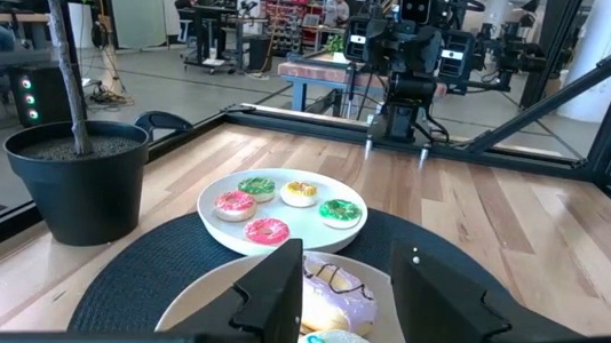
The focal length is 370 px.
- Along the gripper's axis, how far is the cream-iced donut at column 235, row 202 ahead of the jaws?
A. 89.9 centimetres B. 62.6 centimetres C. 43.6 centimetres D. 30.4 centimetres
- D
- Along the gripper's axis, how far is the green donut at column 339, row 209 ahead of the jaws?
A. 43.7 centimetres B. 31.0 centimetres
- B
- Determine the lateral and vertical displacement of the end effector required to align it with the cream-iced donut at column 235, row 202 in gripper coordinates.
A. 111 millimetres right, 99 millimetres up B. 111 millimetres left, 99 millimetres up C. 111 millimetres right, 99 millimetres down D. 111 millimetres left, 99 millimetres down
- D
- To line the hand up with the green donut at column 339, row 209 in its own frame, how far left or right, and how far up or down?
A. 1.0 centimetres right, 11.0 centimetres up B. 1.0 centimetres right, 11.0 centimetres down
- B
